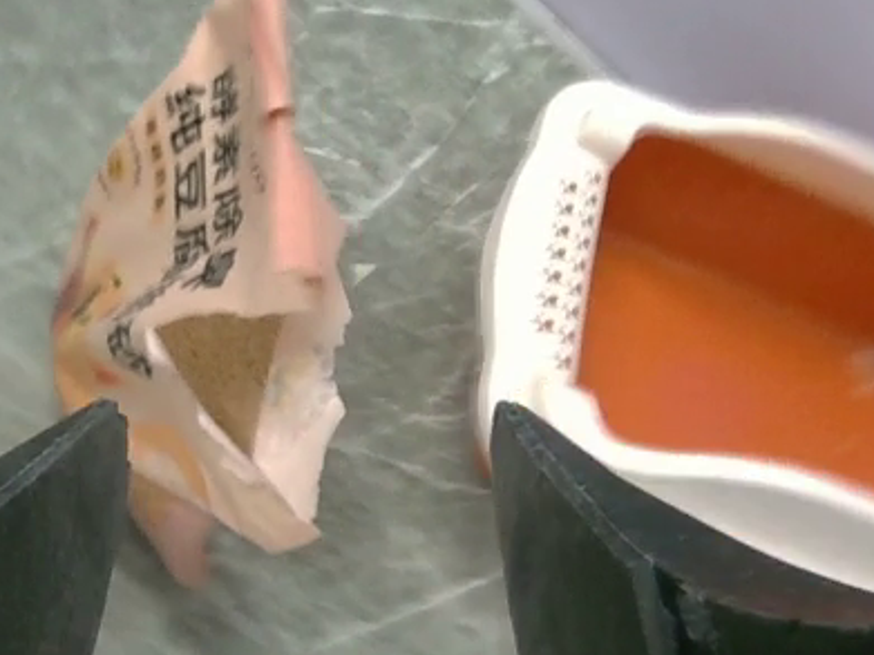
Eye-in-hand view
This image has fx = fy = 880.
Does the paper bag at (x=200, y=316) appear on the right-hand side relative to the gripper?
no
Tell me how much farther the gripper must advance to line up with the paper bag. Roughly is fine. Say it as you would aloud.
thirteen centimetres
